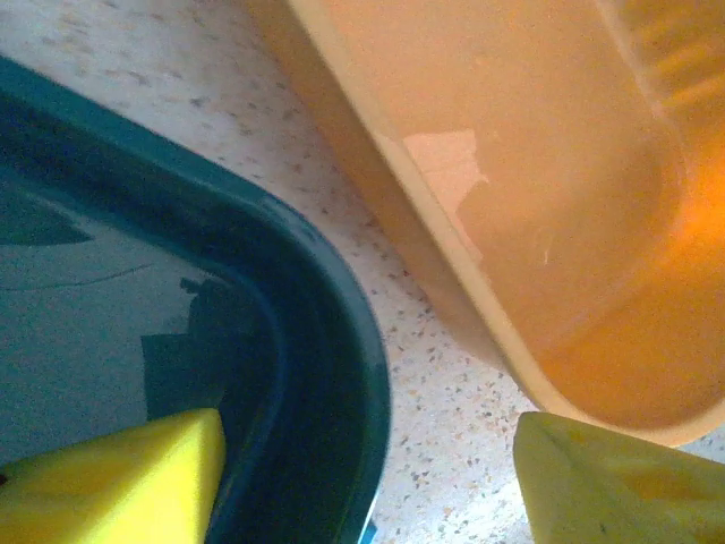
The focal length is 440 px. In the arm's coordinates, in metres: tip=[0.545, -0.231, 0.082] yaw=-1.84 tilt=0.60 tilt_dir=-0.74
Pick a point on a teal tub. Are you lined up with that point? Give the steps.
Teal tub: at (340, 329)
Spot straight below the gripper: (365, 430)
Gap right in the picture: about -0.004 m
Gap up in the picture: about 0.022 m
Picture right, in the arm's axes = (cos(yaw), sin(yaw)) = (cos(-1.84), sin(-1.84)) = (-0.266, -0.964)
Picture up, in the arm's axes = (-sin(yaw), cos(yaw)) = (0.964, -0.266)
Move = gap right * picture right + gap up * picture up = -0.004 * (-0.266, -0.964) + 0.022 * (0.964, -0.266) = (0.022, -0.002) m
New position = tip + move = (0.545, -0.231) + (0.022, -0.002) = (0.567, -0.233) m
Distance to move = sqrt(0.022^2 + (-0.002)^2) = 0.022 m
Lined up (within 0.02 m)? 0.022 >= 0.02, so no
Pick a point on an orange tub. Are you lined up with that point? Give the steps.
Orange tub: at (476, 227)
Spot straight below the gripper: (365, 430)
Gap right in the picture: about 0.061 m
Gap up in the picture: about 0.055 m
Picture right, in the arm's axes = (cos(yaw), sin(yaw)) = (cos(-1.84), sin(-1.84)) = (-0.266, -0.964)
Picture up, in the arm's axes = (-sin(yaw), cos(yaw)) = (0.964, -0.266)
Move = gap right * picture right + gap up * picture up = 0.061 * (-0.266, -0.964) + 0.055 * (0.964, -0.266) = (0.037, -0.073) m
New position = tip + move = (0.545, -0.231) + (0.037, -0.073) = (0.582, -0.304) m
Distance to move = sqrt(0.037^2 + (-0.073)^2) = 0.082 m
Lined up (within 0.02 m)? 0.082 >= 0.02, so no
